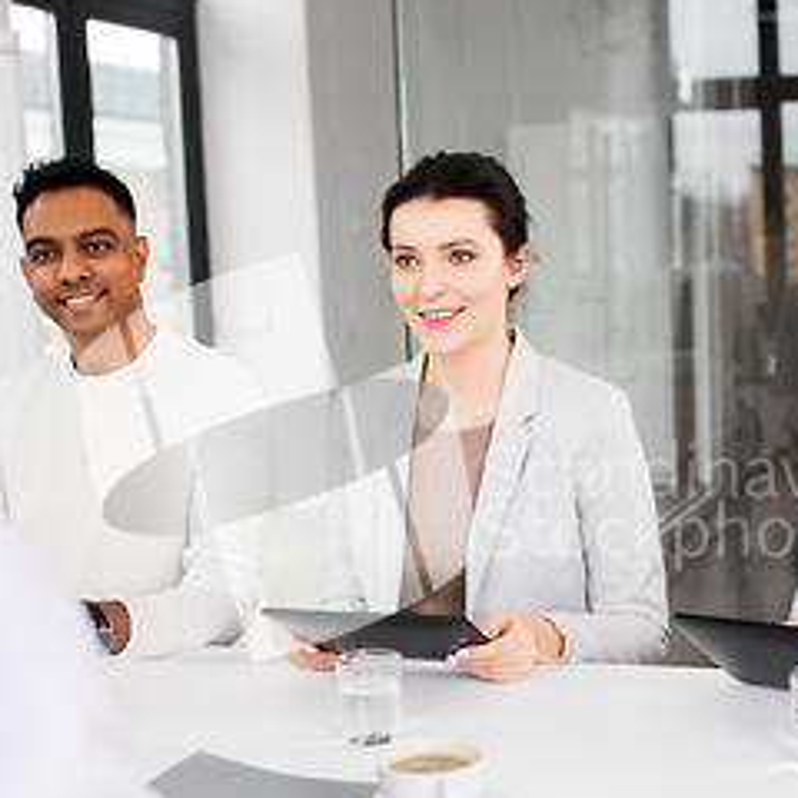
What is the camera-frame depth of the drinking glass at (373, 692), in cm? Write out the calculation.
Edges: (369, 649), (369, 747)
Actual span across the line of sight: about 11.8 cm
Span in the image = 747 - 649 = 98 px
Focal length: about 1350 px
Depth = focal length * actual span / span in the image = 1350 * 11.8 / 98 = 162.6 cm
